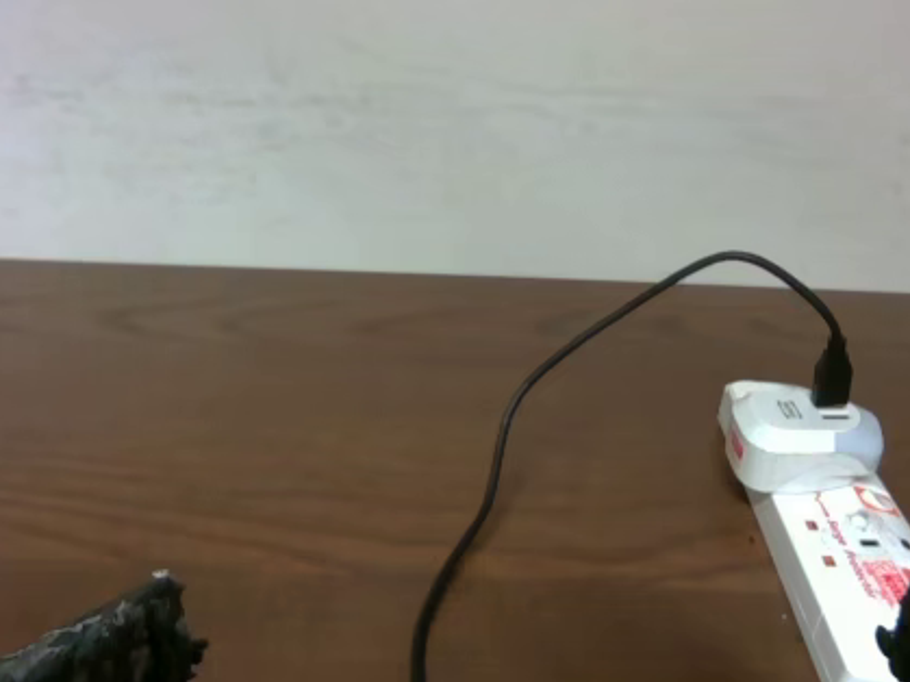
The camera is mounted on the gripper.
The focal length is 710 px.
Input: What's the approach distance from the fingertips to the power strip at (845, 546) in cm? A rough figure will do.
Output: 18cm
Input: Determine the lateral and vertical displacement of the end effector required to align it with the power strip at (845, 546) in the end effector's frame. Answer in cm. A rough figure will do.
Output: right 14cm, down 12cm
